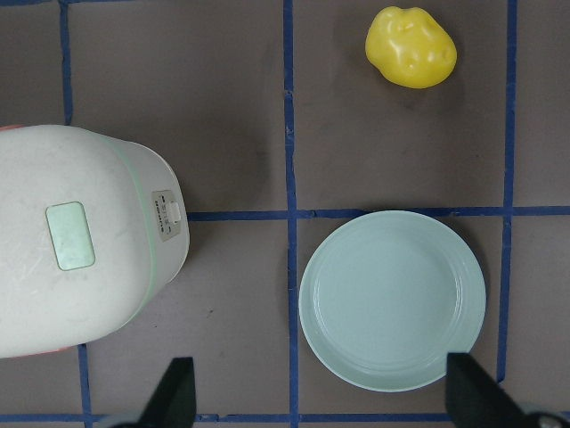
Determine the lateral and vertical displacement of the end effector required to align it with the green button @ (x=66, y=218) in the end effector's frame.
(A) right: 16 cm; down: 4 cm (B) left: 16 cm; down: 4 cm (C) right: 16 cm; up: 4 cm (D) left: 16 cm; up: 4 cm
D
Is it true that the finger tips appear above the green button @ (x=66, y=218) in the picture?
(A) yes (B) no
B
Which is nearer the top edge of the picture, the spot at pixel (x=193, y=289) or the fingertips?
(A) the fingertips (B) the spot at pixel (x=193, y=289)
B
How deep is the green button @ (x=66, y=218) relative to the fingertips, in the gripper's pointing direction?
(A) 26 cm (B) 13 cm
B
